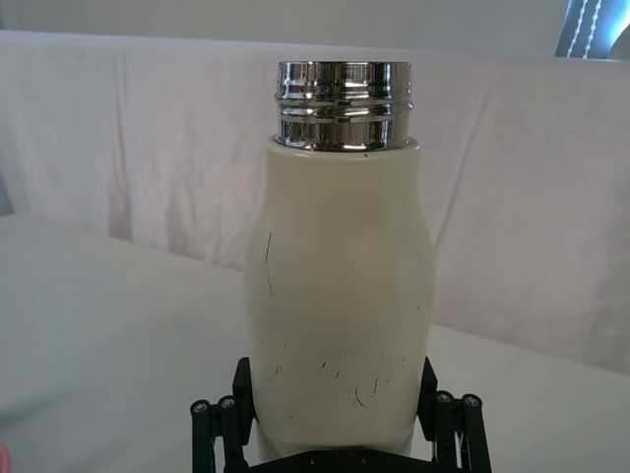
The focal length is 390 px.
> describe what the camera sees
A scuffed cream bottle with a shiny metal top sits between black gripper fingers, with a white surface and pale cloth behind it.
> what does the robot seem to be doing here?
It seems to be grasping a bottle, or about to.
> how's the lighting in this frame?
It's fairly dim and soft, with a brighter patch in the top right corner.
> Distance of the thermos at (341, 296) relative to point (469, 328)? Answer in cm.
It's about 46.0 centimeters.
> How far is point (272, 448) from where the picture was taken? Answer in cm.
Roughly 14.9 centimeters from the viewpoint.
